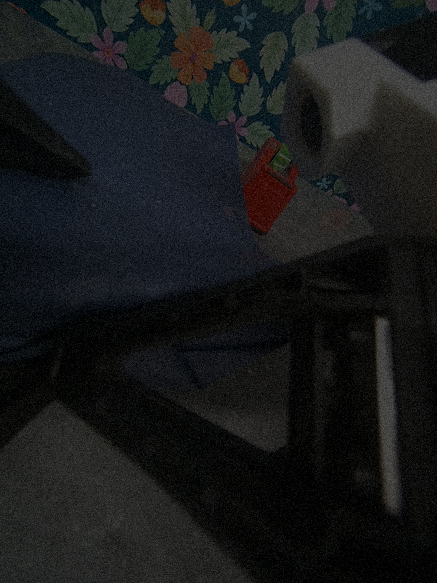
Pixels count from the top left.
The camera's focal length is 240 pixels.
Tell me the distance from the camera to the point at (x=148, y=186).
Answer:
Approximately 116 millimetres
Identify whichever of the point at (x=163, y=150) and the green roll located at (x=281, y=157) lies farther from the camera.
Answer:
The green roll located at (x=281, y=157)
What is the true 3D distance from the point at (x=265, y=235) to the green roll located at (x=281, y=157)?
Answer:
Approximately 104 millimetres
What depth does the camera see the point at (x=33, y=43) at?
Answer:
Approximately 286 millimetres
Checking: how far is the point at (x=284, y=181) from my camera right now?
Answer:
Approximately 255 millimetres
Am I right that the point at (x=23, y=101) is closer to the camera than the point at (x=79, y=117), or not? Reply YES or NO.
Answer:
YES
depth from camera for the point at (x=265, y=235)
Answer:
Approximately 307 millimetres
